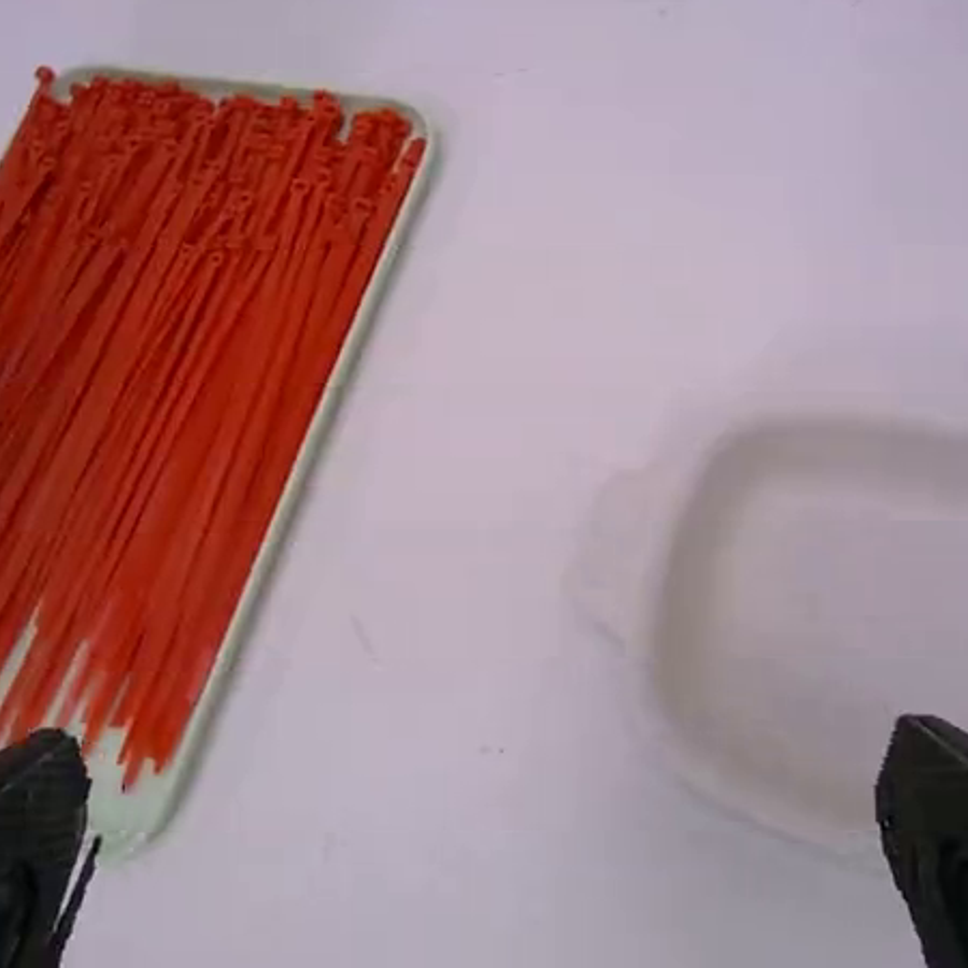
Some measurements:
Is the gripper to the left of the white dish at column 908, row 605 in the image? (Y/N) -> Y
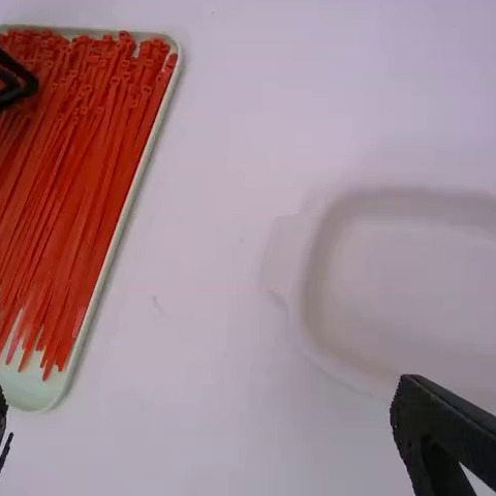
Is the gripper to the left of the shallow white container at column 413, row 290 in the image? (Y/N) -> Y
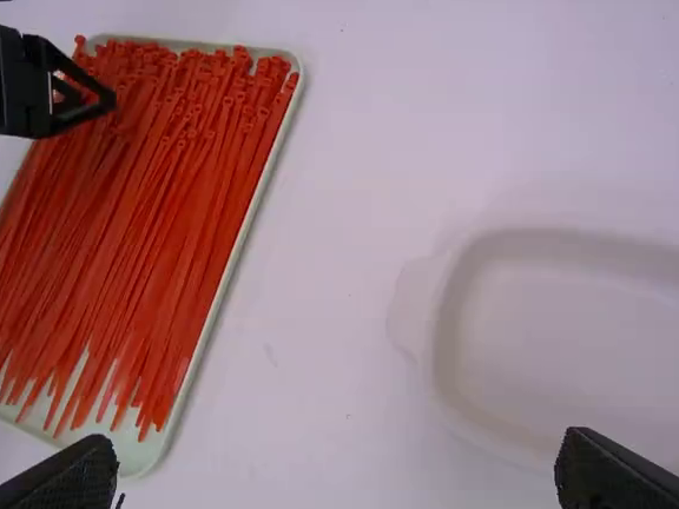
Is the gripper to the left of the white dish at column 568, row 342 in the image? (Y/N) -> Y
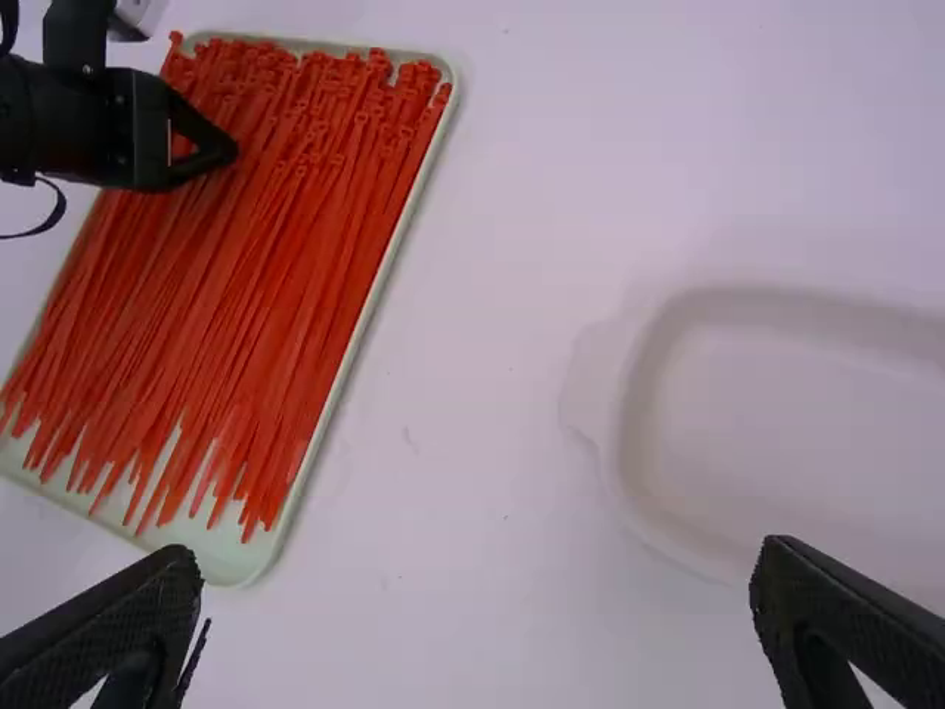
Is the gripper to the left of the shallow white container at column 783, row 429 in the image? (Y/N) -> Y
